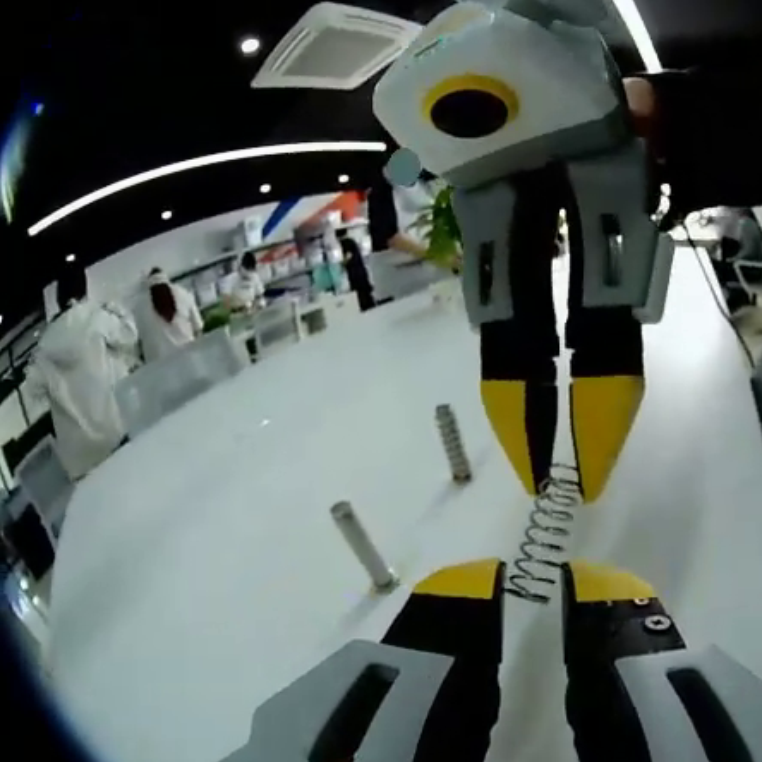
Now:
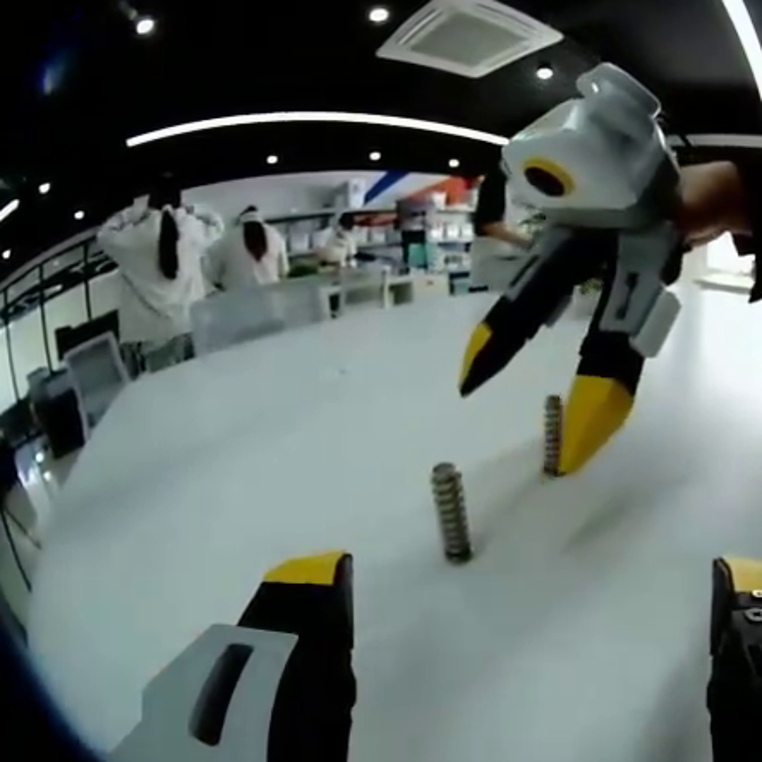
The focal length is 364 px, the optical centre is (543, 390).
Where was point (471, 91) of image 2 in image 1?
[348, 104]
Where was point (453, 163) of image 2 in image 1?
[343, 179]
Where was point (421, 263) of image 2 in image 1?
[328, 286]
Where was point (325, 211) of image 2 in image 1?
[226, 256]
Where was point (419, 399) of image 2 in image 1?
[333, 432]
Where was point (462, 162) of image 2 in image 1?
[351, 176]
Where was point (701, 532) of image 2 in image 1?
[621, 510]
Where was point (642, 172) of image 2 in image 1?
moved
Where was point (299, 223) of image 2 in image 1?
[203, 274]
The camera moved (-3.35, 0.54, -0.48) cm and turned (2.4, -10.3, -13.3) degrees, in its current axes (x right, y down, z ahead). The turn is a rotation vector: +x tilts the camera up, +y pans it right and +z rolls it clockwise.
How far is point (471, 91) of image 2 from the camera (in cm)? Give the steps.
Same point in image 1: (348, 104)
Lens distortion: too large to triangulate
Estimated depth ≈ 285.6 cm
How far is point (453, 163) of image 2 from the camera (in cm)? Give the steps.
Same point in image 1: (343, 179)
Lens distortion: too large to triangulate
Estimated depth ≈ 453.3 cm
